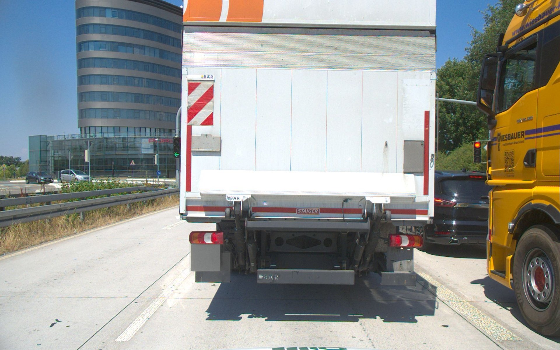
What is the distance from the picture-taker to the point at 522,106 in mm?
5263

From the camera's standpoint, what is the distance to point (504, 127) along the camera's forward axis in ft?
18.7

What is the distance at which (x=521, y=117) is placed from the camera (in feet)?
17.4

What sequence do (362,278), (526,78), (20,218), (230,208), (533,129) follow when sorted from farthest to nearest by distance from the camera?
(20,218)
(362,278)
(526,78)
(533,129)
(230,208)

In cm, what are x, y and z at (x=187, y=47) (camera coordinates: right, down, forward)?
(-94, -116, 458)

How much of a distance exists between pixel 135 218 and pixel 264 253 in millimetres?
11557

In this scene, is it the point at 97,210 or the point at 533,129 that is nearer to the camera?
the point at 533,129

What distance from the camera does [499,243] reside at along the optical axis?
5.77 meters

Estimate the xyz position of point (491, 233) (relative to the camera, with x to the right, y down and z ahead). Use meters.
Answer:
(2.55, 0.72, 5.80)

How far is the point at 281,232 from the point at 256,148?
36.5 inches

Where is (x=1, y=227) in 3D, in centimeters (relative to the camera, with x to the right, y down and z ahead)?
(-561, 105, 934)

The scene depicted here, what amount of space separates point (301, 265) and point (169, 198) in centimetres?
1942

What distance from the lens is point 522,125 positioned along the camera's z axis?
17.2 ft

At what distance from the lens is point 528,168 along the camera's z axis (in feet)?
16.8

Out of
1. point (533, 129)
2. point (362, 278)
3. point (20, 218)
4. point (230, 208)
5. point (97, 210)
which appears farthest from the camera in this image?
point (97, 210)

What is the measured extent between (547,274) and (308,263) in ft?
7.97

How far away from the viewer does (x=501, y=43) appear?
19.4ft

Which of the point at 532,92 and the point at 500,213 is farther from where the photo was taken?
the point at 500,213

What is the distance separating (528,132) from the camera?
5083 millimetres

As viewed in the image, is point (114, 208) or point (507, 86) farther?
point (114, 208)

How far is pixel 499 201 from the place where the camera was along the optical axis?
578 centimetres

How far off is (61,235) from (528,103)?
10.2m

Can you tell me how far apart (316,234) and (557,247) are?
8.01 feet
